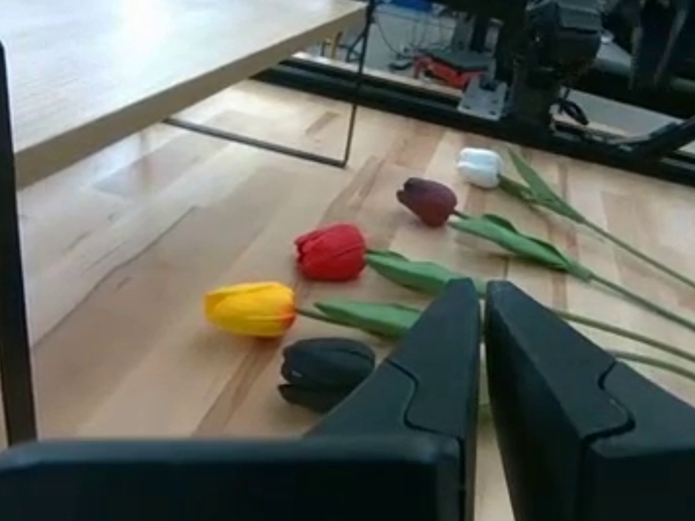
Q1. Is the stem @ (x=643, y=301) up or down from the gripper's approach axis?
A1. down

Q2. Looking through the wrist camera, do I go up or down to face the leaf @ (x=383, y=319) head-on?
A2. down

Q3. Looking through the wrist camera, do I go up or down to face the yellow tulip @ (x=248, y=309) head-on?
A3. down

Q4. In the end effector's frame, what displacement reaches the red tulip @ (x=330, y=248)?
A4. 73 millimetres left, then 118 millimetres down, then 281 millimetres forward

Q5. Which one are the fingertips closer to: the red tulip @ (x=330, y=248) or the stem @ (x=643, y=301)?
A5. the red tulip

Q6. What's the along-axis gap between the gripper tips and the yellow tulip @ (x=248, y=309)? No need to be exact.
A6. 203 millimetres

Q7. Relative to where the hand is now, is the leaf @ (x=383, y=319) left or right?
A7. left

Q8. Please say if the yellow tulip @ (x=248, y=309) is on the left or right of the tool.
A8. left

